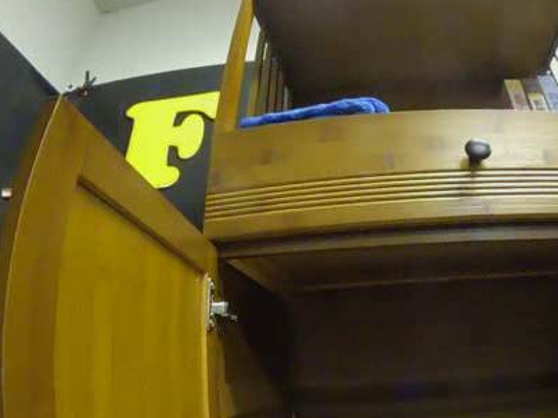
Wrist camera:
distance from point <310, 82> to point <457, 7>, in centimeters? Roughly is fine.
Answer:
38 centimeters.
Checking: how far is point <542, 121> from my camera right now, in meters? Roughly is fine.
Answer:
0.44 meters.
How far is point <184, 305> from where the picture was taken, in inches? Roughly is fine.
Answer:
15 inches.
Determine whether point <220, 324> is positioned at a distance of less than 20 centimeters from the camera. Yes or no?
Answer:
No.
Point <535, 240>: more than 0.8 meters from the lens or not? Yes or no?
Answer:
No.
